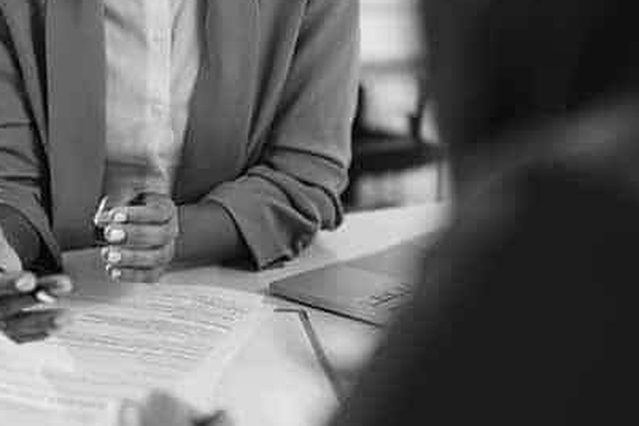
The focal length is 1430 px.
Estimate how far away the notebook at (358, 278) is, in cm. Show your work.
Opposite edges: (269, 292), (428, 244)
Physical size ≈ 15.5 cm
Size in pixels = √((428 - 269)² + (292 - 244)²) = 166 px
Depth = focal length · physical size / size in pixels = 1430 · 15.5 / 166 = 133.5 cm
